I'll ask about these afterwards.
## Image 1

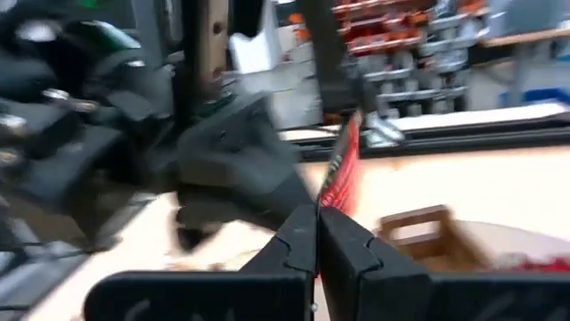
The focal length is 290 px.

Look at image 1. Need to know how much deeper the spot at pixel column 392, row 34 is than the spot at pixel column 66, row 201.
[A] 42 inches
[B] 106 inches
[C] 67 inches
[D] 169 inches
C

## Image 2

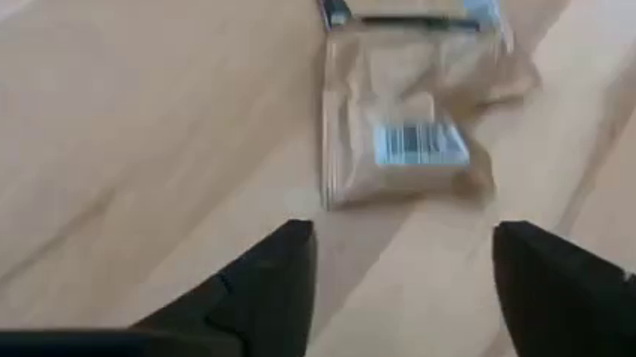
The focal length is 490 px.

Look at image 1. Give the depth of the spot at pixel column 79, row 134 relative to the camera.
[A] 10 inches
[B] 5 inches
B

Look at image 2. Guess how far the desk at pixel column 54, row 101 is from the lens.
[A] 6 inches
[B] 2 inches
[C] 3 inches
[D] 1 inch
A

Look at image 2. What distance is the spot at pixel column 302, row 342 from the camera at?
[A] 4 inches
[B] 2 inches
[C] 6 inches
A

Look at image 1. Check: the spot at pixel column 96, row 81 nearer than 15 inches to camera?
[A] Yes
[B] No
A

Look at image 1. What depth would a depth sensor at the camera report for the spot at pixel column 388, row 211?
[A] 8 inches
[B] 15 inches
B

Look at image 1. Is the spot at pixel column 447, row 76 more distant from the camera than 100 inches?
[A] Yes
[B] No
B

